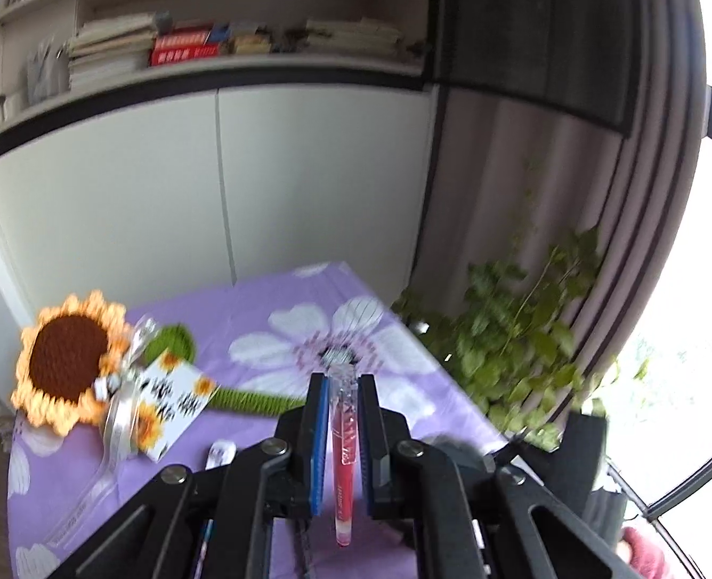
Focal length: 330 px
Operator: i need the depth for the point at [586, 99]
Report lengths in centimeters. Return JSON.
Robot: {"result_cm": 42.1}
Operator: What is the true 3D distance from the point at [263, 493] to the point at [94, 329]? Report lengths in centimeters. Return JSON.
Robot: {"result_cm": 39.5}
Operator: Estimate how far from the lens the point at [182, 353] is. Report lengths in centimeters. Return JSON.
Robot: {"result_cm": 37.3}
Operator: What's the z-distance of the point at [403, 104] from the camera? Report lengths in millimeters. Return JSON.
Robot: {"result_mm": 711}
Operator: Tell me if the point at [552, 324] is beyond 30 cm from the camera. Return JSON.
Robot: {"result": true}
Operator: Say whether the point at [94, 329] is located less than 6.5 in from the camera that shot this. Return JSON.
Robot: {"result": false}
